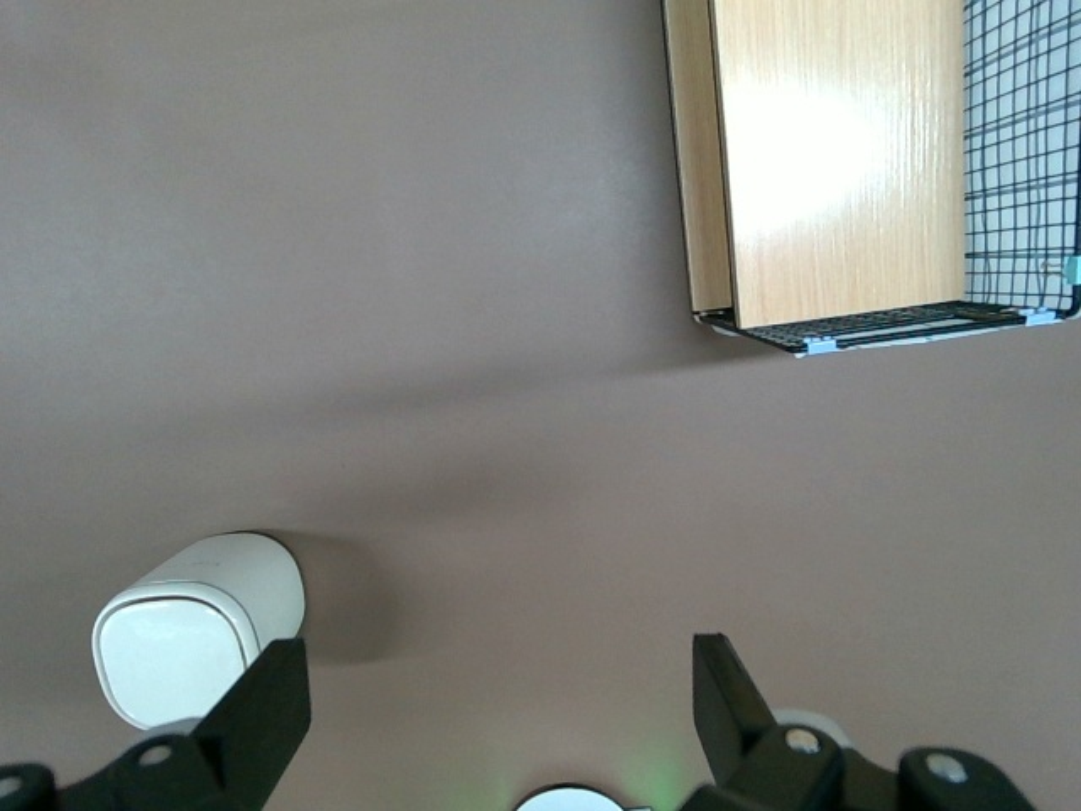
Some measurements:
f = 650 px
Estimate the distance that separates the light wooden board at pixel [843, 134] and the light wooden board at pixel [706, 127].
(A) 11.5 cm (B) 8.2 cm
A
